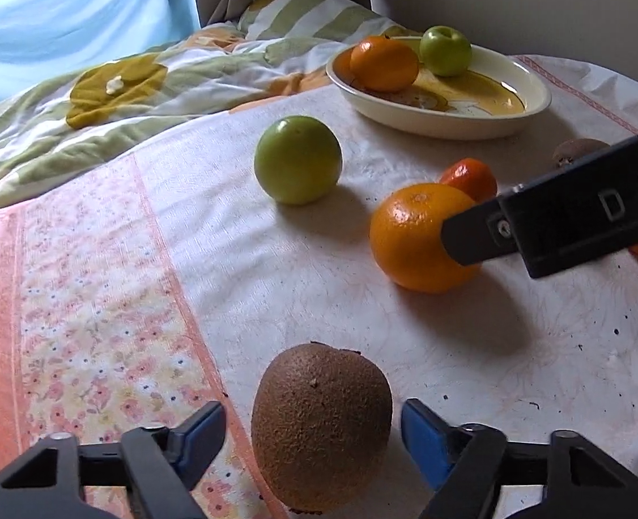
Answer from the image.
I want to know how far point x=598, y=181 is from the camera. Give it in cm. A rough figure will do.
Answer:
around 8 centimeters
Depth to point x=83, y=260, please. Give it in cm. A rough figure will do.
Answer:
around 25 centimeters
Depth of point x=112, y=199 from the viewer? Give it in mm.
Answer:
around 293 millimeters
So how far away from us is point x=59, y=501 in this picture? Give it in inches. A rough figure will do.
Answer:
around 2 inches
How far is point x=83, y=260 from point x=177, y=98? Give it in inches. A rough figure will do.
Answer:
around 25 inches
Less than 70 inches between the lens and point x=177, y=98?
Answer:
yes
